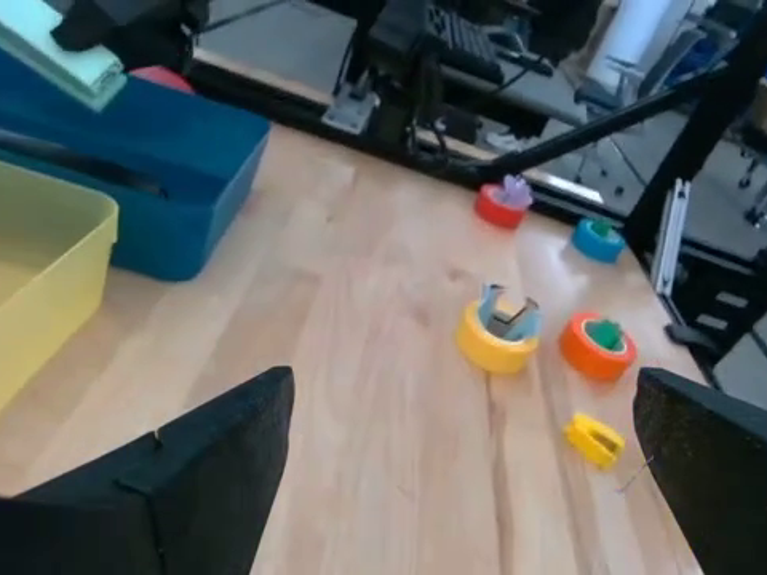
The axial distance from the jaws to the yellow tape roll seen at (500, 356) is 25 centimetres.
To be level with the yellow bin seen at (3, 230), the gripper must still advance 21 centimetres.
Measured left/right from the fingertips, the yellow tape roll seen at (500, 356) sits 6 centimetres to the right.
Relative to the end effector, the yellow bin falls on the left.
